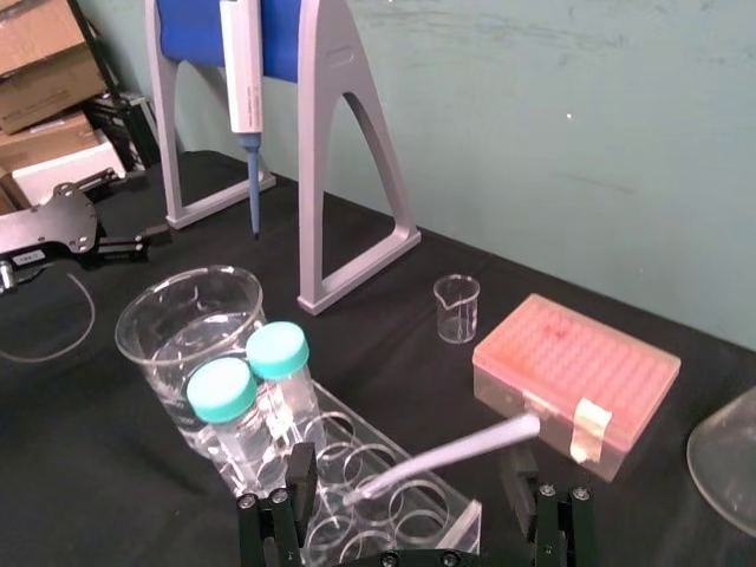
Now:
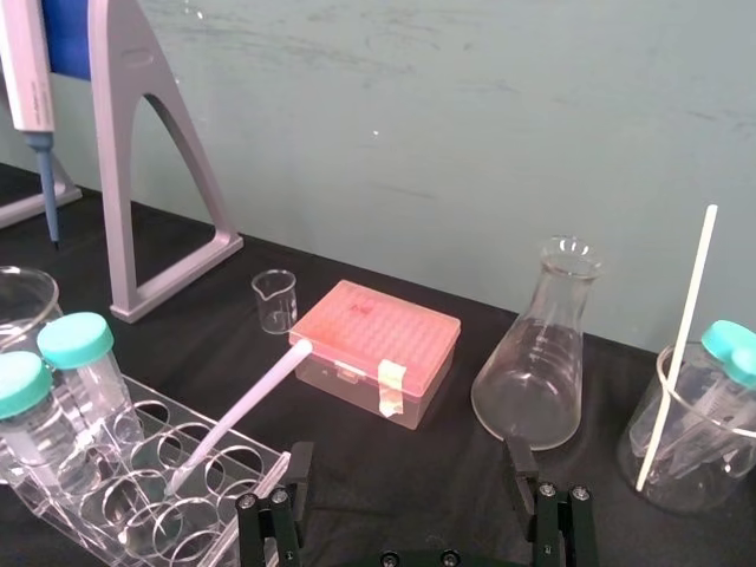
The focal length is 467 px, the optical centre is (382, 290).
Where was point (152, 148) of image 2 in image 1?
[335, 133]
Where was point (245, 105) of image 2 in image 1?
[426, 89]
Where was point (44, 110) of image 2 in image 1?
[255, 113]
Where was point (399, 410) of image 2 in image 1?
[595, 457]
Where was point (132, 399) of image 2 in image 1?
[320, 408]
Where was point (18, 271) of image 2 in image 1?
[232, 270]
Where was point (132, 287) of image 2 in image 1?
[318, 280]
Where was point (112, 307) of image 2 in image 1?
[299, 298]
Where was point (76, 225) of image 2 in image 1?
[269, 211]
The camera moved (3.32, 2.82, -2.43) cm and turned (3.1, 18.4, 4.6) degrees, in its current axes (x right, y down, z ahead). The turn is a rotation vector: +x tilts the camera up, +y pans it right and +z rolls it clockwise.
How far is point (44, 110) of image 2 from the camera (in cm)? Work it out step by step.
Match in image 1: (255, 113)
Lens distortion: small
Corrected for the turn = (255, 113) rotated by (-3.1, -18.4, -4.6) degrees = (61, 134)
Parallax in y = 134 - 110 = 24 px
Pixels from centre = 134 - 290 = -156 px
Depth = (focal length · move down - pixels from centre · move ahead) / parallax = (467 · 2.82 - (-156) · (-2.43)) / 24 = (1316.94 - 379.08) / 24 = 937.86 / 24 = 39.1 cm
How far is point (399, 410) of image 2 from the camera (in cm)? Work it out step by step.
Match in image 1: (595, 457)
Lens distortion: small
Corrected for the turn = (595, 457) rotated by (-3.1, -18.4, -4.6) degrees = (447, 459)
Parallax in y = 459 - 410 = 49 px
Pixels from centre = 459 - 290 = 169 px
Depth = (focal length · move down - pixels from centre · move ahead) / parallax = (467 · 2.82 - 169 · (-2.43)) / 49 = (1316.94 - (-410.67)) / 49 = 1727.61 / 49 = 35.3 cm
